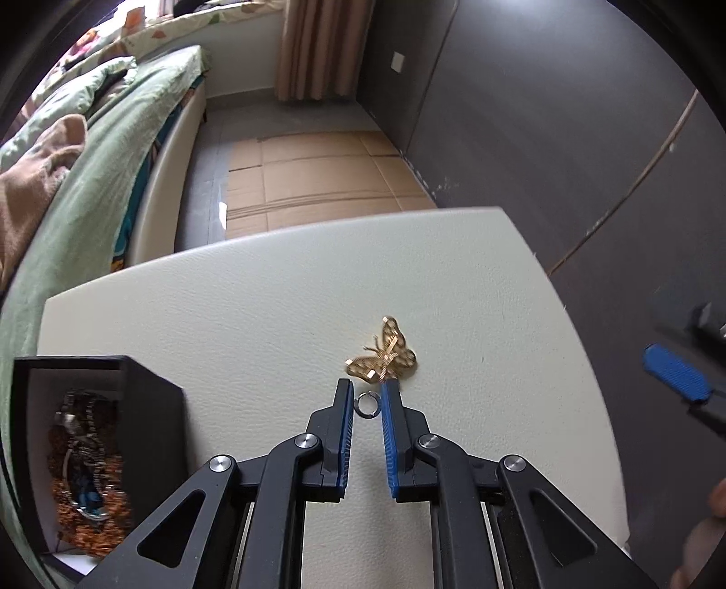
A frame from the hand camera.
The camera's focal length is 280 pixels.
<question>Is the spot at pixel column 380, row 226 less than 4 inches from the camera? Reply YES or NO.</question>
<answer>NO</answer>
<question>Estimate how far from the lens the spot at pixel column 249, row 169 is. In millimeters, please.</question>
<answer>~839 millimeters</answer>
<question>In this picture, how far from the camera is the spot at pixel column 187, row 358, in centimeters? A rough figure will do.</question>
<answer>~13 centimeters</answer>
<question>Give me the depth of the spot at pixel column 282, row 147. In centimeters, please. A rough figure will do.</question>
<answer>~93 centimeters</answer>
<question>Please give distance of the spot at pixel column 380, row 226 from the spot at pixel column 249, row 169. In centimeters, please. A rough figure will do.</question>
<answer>~90 centimeters</answer>
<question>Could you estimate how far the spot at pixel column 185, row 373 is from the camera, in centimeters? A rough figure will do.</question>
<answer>~13 centimeters</answer>
